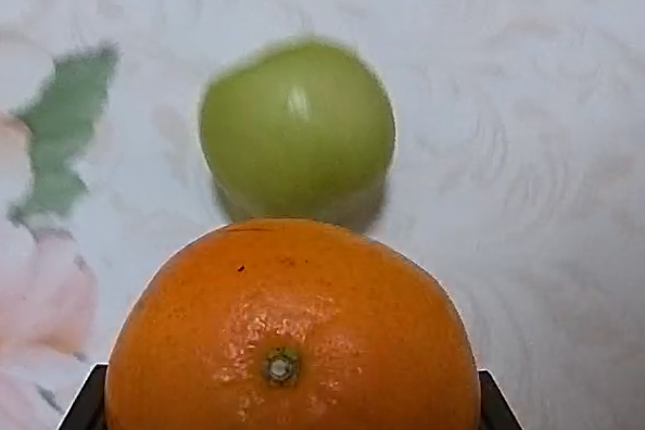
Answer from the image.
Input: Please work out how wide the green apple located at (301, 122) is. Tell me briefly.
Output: I'd put it at 1.9 inches.
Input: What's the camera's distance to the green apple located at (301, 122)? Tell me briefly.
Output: Depth: 6.4 inches.
